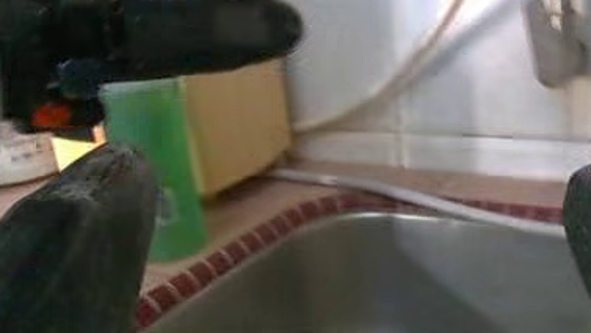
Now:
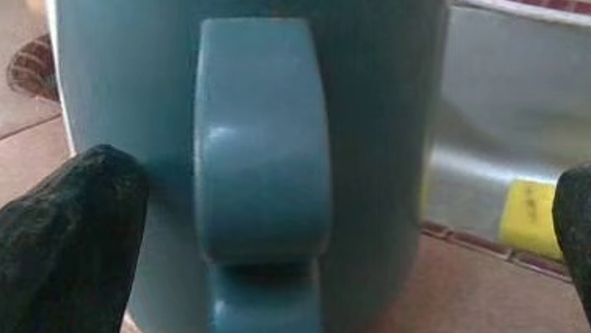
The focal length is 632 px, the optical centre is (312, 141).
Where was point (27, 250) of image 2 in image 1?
on the gripper
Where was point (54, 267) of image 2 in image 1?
on the gripper
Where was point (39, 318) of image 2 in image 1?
on the gripper
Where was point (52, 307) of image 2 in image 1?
on the gripper
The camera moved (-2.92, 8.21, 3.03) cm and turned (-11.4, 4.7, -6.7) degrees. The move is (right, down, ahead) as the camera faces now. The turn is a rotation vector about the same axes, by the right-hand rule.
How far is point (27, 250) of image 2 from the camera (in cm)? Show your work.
Same point in image 1: it moves with the camera, so can't triangulate
Depth by eye ≈ 6.5 cm
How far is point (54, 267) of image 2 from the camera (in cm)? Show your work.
Same point in image 1: it moves with the camera, so can't triangulate
Depth by eye ≈ 6.5 cm
